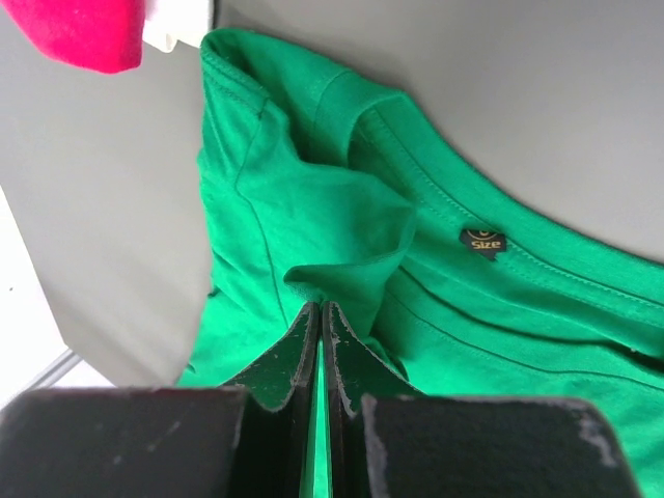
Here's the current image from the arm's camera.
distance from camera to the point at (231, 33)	0.164 meters
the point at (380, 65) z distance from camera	0.151 meters
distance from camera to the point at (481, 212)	0.163 meters
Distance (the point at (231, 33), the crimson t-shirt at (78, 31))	0.055 meters
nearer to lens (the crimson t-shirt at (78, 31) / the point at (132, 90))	the crimson t-shirt at (78, 31)
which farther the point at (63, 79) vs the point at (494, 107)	the point at (63, 79)
